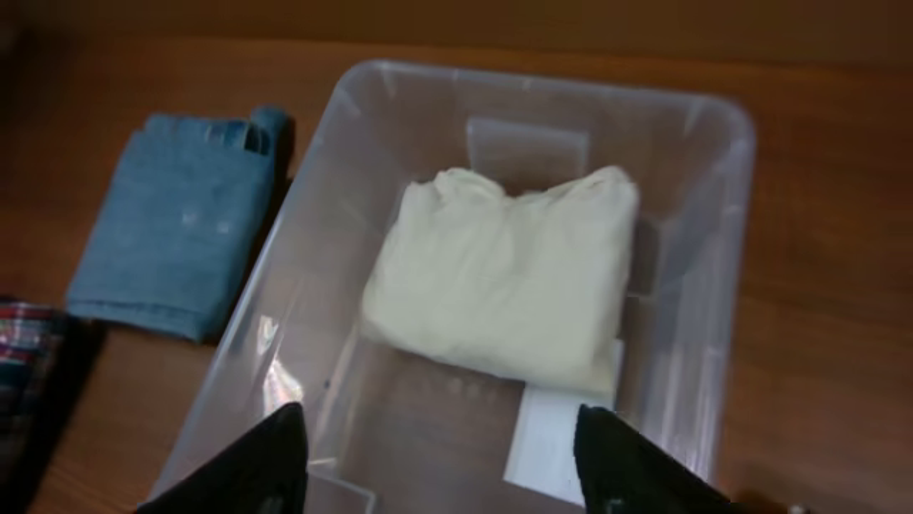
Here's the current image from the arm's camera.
Distance from the end of the fingers to the container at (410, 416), please. (Unit: cm)
about 30.1cm
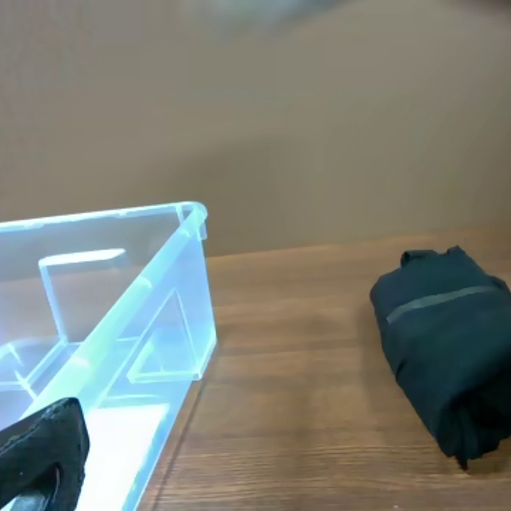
Distance from the end of the fingers to the cloth at (476, 349), please. (Unit: cm)
about 21.5cm
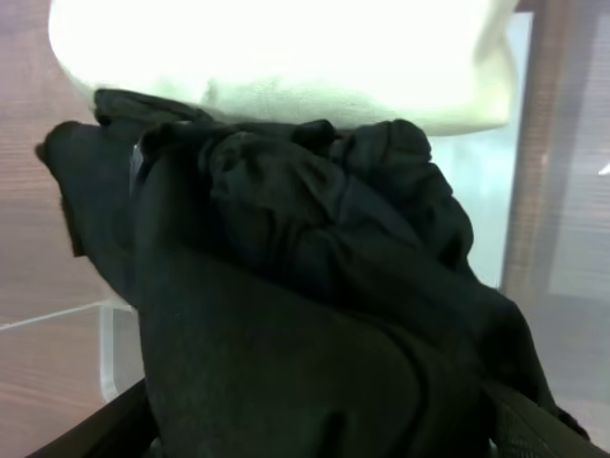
Distance from the end of the fingers to the cloth at (357, 62), please. (Unit: cm)
about 10.1cm
